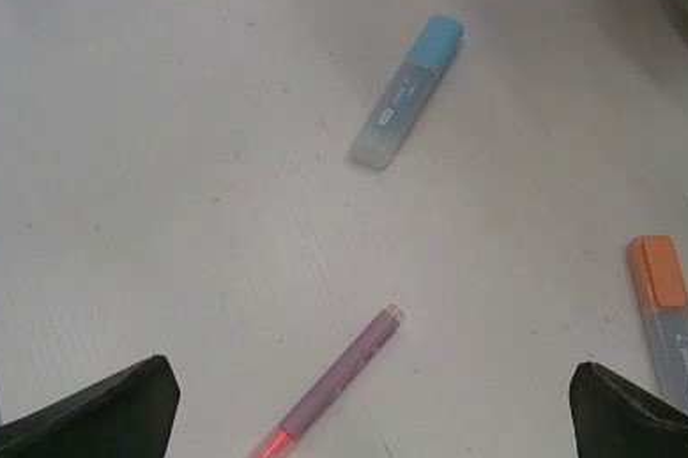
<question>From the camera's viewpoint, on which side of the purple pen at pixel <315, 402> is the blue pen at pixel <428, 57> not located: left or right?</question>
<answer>left</answer>
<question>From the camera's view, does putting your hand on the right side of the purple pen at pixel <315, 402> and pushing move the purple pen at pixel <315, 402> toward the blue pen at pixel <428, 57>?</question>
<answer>no</answer>
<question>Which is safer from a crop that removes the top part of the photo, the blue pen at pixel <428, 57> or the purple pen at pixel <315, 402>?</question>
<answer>the purple pen</answer>
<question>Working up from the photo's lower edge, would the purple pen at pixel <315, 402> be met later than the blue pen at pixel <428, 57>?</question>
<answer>no</answer>
